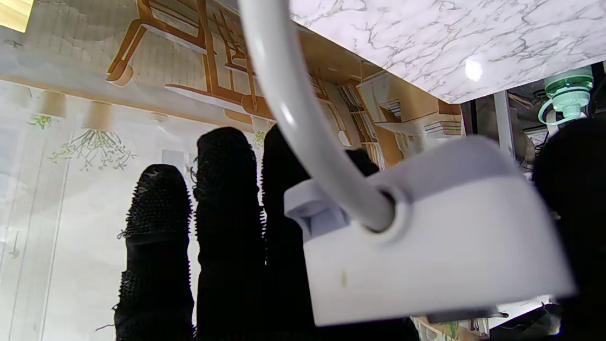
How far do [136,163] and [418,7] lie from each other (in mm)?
517

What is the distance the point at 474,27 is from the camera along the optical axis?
1.683ft

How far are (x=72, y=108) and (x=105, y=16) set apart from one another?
0.192 metres

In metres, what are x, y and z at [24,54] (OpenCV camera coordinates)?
(-0.407, -0.169, 0.425)

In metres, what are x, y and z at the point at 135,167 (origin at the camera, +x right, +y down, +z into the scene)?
(-0.265, -0.004, 0.470)

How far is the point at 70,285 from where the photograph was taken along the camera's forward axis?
38.7cm

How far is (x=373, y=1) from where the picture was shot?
460mm

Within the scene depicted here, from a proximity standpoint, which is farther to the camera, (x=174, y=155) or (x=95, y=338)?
(x=174, y=155)

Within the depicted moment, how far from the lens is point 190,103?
562mm

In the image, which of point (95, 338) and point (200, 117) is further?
point (200, 117)

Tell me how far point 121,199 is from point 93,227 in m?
0.052

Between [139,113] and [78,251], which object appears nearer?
[78,251]

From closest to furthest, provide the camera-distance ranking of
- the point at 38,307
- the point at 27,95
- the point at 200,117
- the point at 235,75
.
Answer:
the point at 38,307 → the point at 27,95 → the point at 200,117 → the point at 235,75

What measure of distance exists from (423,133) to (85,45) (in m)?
1.173

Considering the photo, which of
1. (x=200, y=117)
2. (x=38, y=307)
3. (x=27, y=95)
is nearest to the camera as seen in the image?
(x=38, y=307)

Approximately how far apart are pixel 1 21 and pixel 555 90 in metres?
0.953

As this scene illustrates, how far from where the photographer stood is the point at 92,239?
41.4 centimetres

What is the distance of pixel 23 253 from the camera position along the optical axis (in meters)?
0.368

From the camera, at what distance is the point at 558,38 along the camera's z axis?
534 mm

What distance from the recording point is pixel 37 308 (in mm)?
362

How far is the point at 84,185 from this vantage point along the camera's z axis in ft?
1.390

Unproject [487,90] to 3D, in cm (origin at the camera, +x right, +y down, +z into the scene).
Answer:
(48.0, -20.7, 75.5)

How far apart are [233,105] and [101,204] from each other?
0.997ft
